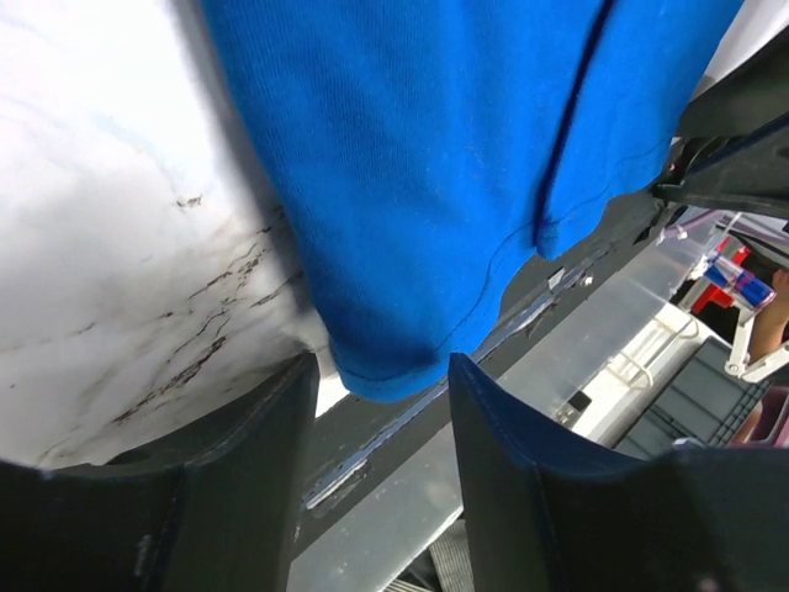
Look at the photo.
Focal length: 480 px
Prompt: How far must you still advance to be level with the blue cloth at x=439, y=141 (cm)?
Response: 1.8

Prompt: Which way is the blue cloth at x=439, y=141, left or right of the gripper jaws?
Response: right

